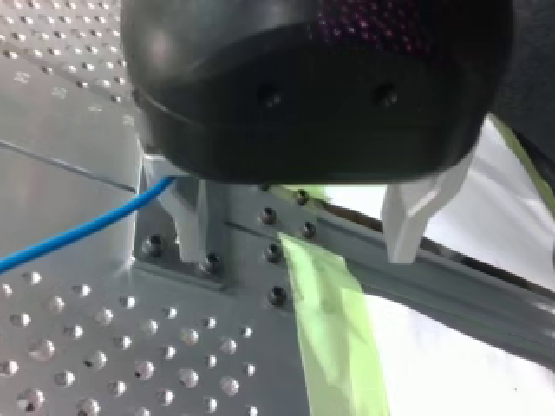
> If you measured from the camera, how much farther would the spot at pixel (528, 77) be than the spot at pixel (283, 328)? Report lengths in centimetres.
49.9cm.
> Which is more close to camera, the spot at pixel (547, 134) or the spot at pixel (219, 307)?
The spot at pixel (219, 307).
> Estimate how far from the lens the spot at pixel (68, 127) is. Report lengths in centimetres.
27.6cm.
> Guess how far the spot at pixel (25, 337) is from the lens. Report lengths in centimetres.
19.2cm.
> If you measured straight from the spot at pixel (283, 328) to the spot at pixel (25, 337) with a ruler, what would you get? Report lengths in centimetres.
12.4cm.
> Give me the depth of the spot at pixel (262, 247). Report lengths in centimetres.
30.2cm.
